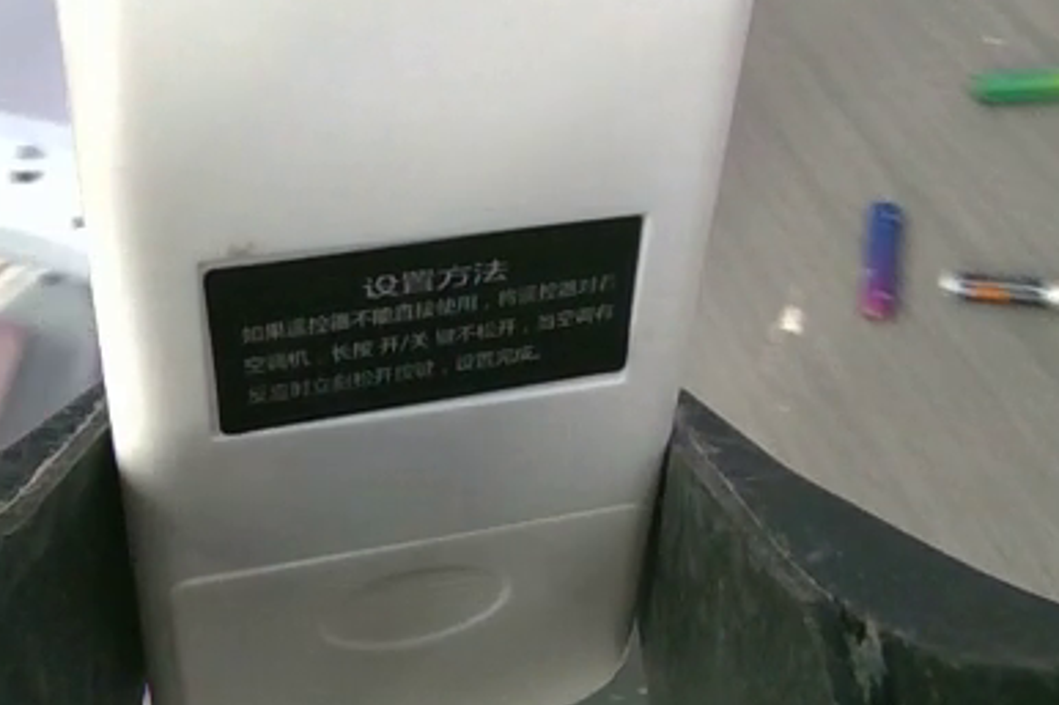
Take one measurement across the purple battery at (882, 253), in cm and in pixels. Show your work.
Real size ≈ 4.4 cm
Edges: (877, 320), (887, 202)
Size in pixels = sqrt((887 - 877)^2 + (320 - 202)^2) = 118 px
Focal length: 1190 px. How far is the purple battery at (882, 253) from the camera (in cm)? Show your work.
Distance from the camera = focal length * real size / size in pixels = 1190 * 4.4 / 118 = 44.4 cm
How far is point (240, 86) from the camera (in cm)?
8.4
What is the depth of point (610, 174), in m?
0.09
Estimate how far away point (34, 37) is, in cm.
74.5
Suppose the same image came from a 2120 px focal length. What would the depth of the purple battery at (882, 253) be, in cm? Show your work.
Distance from the camera = focal length * real size / size in pixels = 2120 * 4.4 / 118 = 79.1 cm
